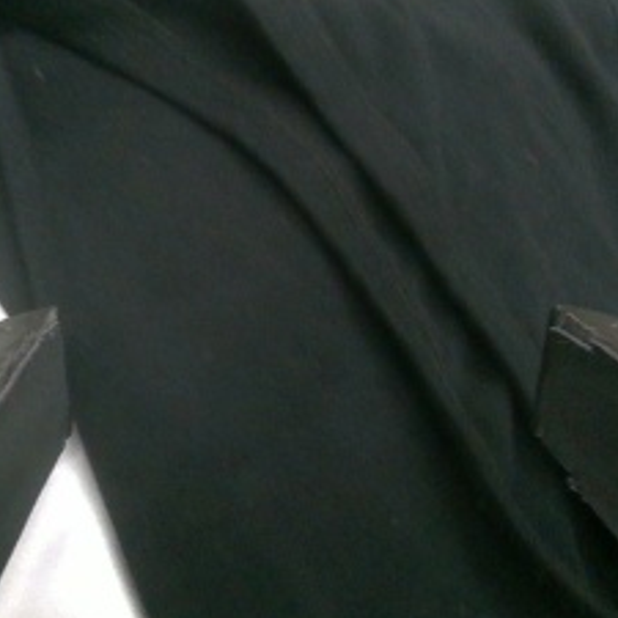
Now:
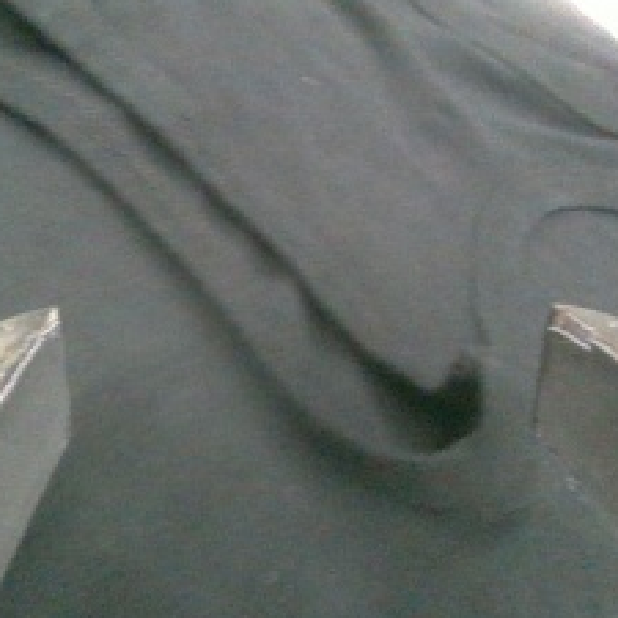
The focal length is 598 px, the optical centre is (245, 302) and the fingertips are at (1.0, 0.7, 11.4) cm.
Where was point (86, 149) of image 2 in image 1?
[319, 210]
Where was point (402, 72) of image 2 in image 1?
[616, 157]
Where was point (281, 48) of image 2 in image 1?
[506, 118]
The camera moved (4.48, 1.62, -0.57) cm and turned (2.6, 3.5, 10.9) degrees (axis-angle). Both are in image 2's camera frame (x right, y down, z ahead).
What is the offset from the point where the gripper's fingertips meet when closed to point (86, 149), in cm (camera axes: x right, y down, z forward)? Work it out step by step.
Match in image 1: (319, 210)
Lens distortion: small
With the camera's turn undone = (319, 210) rotated by (-2.6, -3.5, -10.9) degrees = (266, 229)
Disparity in x = 266 − 86 = 180 px
Pixels from centre = 266 − 245 = 21 px
Depth = (focal length × move right − pixels from centre × move ahead) / disparity = (598 × 4.48 − 21 × (-0.57)) / 180 = (2679.04 − (-11.97)) / 180 = 2691.01 / 180 = 15.0 cm
Right of the camera = (x − centre x) × depth / focal length = (86 − 245) × 15.0 / 598 = -4.0 cm
Down from the camera = (y − centre y) × depth / focal length = (149 − 302) × 15.0 / 598 = -3.8 cm
From the fingertips = (right, down, depth) − fingertips = (-4.0, -3.8, 15.0) − (1.0, 0.7, 11.4) = (-5.0, -4.5, 3.6) cm
Between the fingers? no
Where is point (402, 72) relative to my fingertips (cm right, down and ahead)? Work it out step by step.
Match in image 1: (616, 157)
Lens distortion: small
With the camera's turn undone = (616, 157) rotated by (-2.6, -3.5, -10.9) degrees = (534, 129)
Disparity in x = 534 − 402 = 132 px
Pixels from centre = 534 − 245 = 289 px
Depth = (focal length × move right − pixels from centre × move ahead) / disparity = (598 × 4.48 − 289 × (-0.57)) / 132 = (2679.04 − (-164.73)) / 132 = 2843.77 / 132 = 21.5 cm
Right of the camera = (x − centre x) × depth / focal length = (402 − 245) × 21.5 / 598 = 5.6 cm
Down from the camera = (y − centre y) × depth / focal length = (72 − 302) × 21.5 / 598 = -8.3 cm
From the fingertips = (right, down, depth) − fingertips = (5.6, -8.3, 21.5) − (1.0, 0.7, 11.4) = (4.6, -9.0, 10.1) cm
Between the fingers? no
